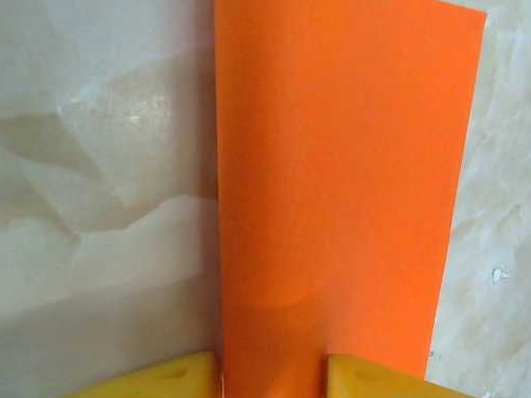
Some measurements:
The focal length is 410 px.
**Question:** how much do we translate the arm in the plane at right angles to the fingers to target the orange sheet located at column 347, row 69
Give it in inches.
**Answer:** 0.6 inches right and 2.5 inches up.

**Question:** What's the camera depth reading for the orange sheet located at column 347, row 69 in inches?
**Answer:** It's roughly 3.5 inches from the lens.

